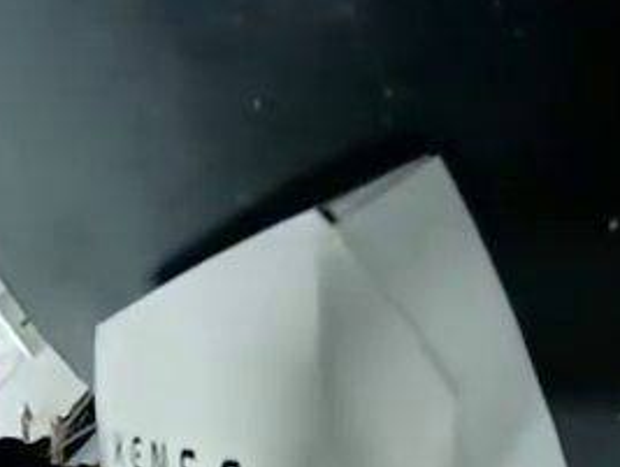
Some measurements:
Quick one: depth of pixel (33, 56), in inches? ~8.2 in
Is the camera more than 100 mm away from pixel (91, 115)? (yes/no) yes
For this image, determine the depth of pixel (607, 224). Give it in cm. ~9.3 cm
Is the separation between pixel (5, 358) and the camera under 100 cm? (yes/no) no
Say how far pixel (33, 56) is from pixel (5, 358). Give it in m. ~3.086 m
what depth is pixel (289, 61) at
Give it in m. ~0.127 m
